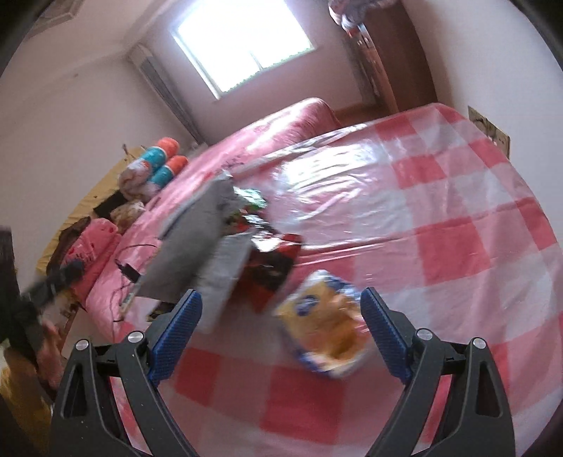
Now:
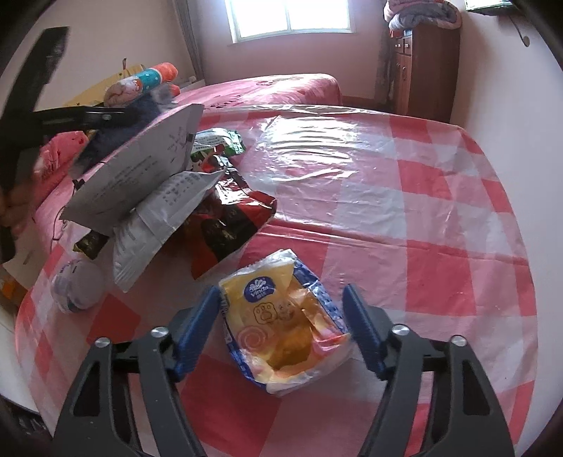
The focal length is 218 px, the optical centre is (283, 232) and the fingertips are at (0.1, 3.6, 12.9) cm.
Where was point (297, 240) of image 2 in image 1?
[328, 261]
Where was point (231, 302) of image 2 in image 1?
[288, 321]
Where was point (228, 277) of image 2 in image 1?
[281, 304]
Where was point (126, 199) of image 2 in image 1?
[182, 269]
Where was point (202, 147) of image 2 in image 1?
[231, 211]
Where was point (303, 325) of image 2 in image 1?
[344, 319]
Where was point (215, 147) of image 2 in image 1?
[244, 209]
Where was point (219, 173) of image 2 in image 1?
[253, 229]
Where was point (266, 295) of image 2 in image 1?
[313, 307]
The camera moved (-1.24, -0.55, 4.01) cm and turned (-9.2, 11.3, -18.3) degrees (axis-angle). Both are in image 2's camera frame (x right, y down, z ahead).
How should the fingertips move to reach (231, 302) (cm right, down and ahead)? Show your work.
Match in image 1: (288, 321)
Lens distortion: small
With the camera's turn undone = (288, 321) rotated by (9.2, -11.3, 18.3) degrees = (224, 275)
Parallax in y = 275 - 302 = -27 px
Pixels from centre = 275 - 232 = 43 px
Depth = (focal length · move down - pixels from centre · move ahead) / parallax = (218 · (-0.55) - 43 · 4.01) / (-27) = (-119.9 - 172.43) / (-27) = -292.33 / (-27) = 10.8 cm
Right of the camera ≈ -2.7 cm
Down from the camera ≈ 3.7 cm
From the fingertips = (right, down, depth) - fingertips = (-2.7, 3.7, 10.8) - (0.1, 3.6, 12.9) = (-2.8, 0.1, -2.1) cm
Would closing now pinch that exact spot? maybe
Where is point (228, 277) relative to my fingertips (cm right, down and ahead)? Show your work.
Match in image 1: (281, 304)
Lens distortion: too large to triangulate
Estimated depth ≈ 12.0 cm
Right of the camera ≈ -3.2 cm
Down from the camera ≈ 2.6 cm
From the fingertips = (right, down, depth) - fingertips = (-3.2, 2.6, 12.0) - (0.1, 3.6, 12.9) = (-3.3, -1.0, -0.9) cm
Would closing now pinch that exact spot? maybe
